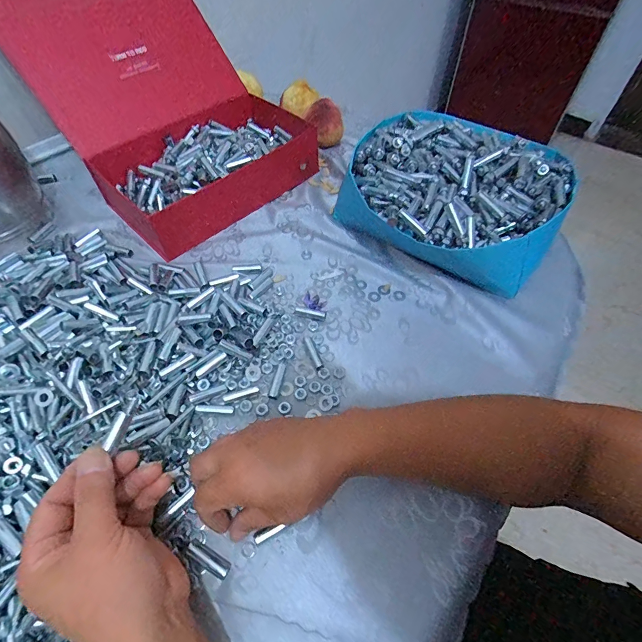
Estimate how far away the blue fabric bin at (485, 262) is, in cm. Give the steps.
Edge pixels: (355, 147), (554, 240)
Real size ≈ 30.7 cm
Size in pixels = sqrt((554 - 355)^2 + (240 - 147)^2) = 220 px
Focal length ≈ 370 px
Distance = focal length * real size / size in pixels = 370 * 30.7 / 220 = 51.6 cm
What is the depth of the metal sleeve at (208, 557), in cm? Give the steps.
Edge pixels: (186, 545), (228, 573)
Real size ≈ 4.3 cm
Size in pixels = sqrt((228 - 186)^2 + (573 - 545)^2) = 50 px
Distance = focal length * real size / size in pixels = 370 * 4.3 / 50 = 31.8 cm
